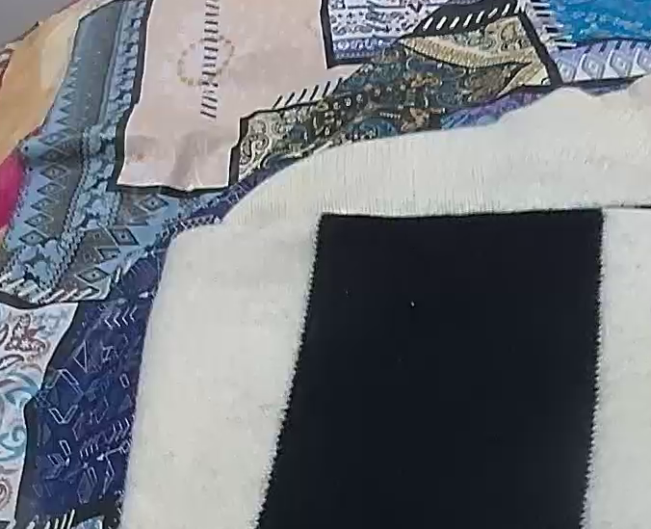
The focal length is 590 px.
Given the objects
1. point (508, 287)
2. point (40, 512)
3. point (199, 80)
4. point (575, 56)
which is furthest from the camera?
point (199, 80)

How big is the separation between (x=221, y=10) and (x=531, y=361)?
46.6 cm

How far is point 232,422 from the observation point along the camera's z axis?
0.612 ft

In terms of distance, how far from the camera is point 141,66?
1.648 feet

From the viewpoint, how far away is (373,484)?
161 mm

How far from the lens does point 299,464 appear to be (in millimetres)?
172

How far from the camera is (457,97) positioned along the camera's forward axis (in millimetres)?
355

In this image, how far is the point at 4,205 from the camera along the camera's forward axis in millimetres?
426

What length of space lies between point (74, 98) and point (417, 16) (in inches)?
11.71

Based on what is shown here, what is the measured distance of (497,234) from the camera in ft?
0.677

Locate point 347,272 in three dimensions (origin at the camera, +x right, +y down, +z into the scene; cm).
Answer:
(0.8, 0.3, 21.0)

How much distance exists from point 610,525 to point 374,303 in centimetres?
10.5

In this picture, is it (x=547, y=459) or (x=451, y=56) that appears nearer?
(x=547, y=459)

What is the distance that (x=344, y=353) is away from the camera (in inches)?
7.55

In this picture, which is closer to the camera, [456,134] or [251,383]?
[251,383]

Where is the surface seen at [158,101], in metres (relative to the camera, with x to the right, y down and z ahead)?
(-0.144, -0.140, 0.476)

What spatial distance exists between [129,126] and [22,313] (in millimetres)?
169

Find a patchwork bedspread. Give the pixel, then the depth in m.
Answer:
(240, 63), 0.488 m
